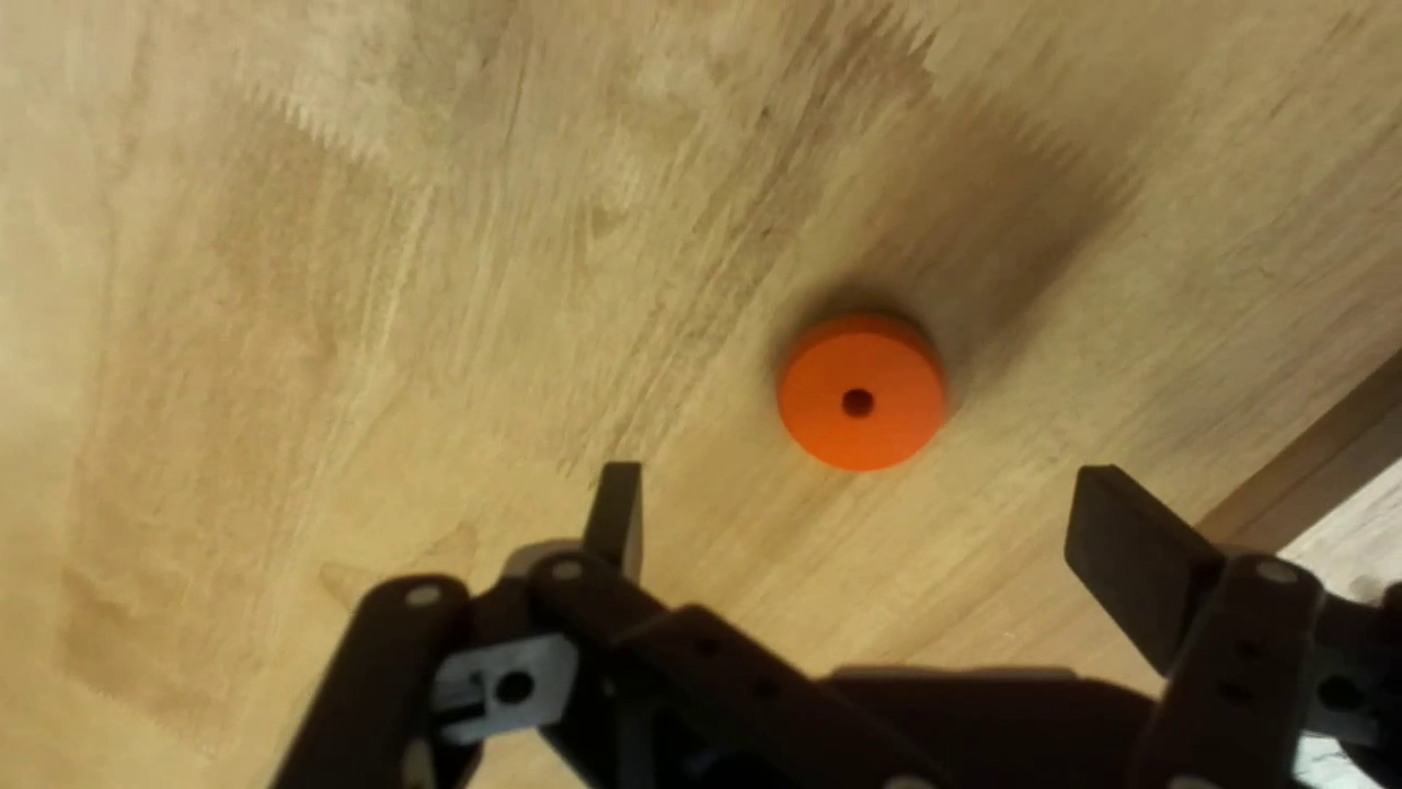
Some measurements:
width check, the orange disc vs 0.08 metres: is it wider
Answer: no
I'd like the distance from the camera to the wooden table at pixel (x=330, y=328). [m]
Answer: 0.207
